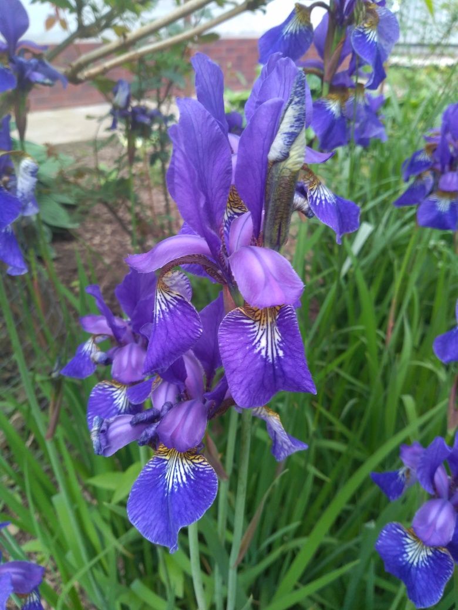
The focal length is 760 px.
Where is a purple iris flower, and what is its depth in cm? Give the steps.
Location: (232, 234)
Opposite edges: (218, 68), (235, 400)
Size in pixels = √((235 - 218)² + (400 - 68)²) = 332 px
Physical size ≈ 11.6 cm
Distance = focal length × physical size / size in pixels = 760 × 11.6 / 332 = 26.6 cm
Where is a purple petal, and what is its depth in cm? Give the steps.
Location: (256, 157)
Opposite edges: (255, 235), (265, 102)
Size in pixels = √((265 - 255)² + (235 - 102)²) = 133 px
Physical size ≈ 4.6 cm
Distance = focal length × physical size / size in pixels = 760 × 4.6 / 133 = 26.3 cm
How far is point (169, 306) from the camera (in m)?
0.280
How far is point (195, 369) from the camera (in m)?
0.314
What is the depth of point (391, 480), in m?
0.414
